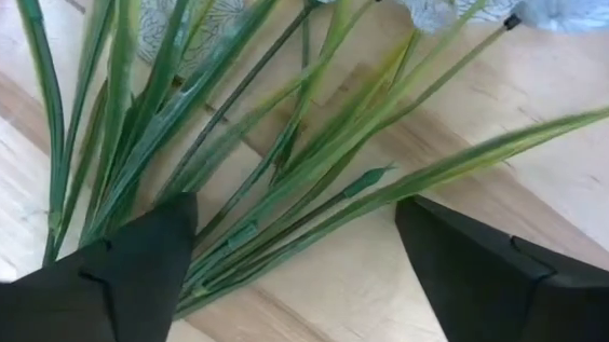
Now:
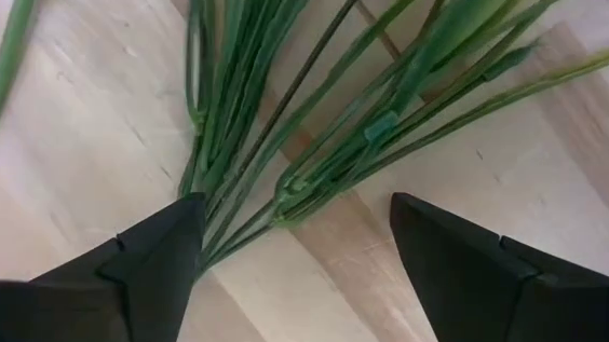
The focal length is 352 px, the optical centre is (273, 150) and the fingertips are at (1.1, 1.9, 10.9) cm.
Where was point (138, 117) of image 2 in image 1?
[5, 242]
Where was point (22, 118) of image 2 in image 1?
out of view
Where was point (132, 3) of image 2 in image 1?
out of view
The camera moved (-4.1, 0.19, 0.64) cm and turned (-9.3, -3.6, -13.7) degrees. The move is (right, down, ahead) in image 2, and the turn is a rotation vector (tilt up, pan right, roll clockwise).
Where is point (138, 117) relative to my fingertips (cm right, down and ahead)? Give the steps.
Match in image 1: (5, 242)
Lens distortion: small
Without the rotation = (5, 242) rotated by (9.3, 3.6, 13.7) degrees = (35, 122)
Disparity in x = 35 - 138 = -103 px
Pixels from centre = 35 - 273 = -238 px
Depth = (focal length · move right - pixels from centre · move ahead) / disparity = (352 · (-4.1) - (-238) · 0.64) / (-103) = (-1443.2 - (-152.32)) / (-103) = -1290.88 / (-103) = 12.5 cm
Right of the camera = (x - centre x) · depth / focal length = (138 - 273) · 12.5 / 352 = -4.8 cm
Down from the camera = (y - centre y) · depth / focal length = (117 - 150) · 12.5 / 352 = -1.2 cm
From the fingertips = (right, down, depth) - fingertips = (-4.8, -1.2, 12.5) - (1.1, 1.9, 10.9) = (-5.9, -3.1, 1.6) cm
Between the fingers? no
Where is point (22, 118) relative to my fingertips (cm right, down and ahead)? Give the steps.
Match in image 1: out of view, so can't triangulate
Estimated depth ≈ 12.6 cm
Right of the camera = (x - centre x) · depth / focal length = (22 - 273) · 12.6 / 352 = -9.0 cm
Down from the camera = (y - centre y) · depth / focal length = (118 - 150) · 12.6 / 352 = -1.1 cm
From the fingertips = (right, down, depth) - fingertips = (-9.0, -1.1, 12.6) - (1.1, 1.9, 10.9) = (-10.1, -3.0, 1.7) cm
Between the fingers? no
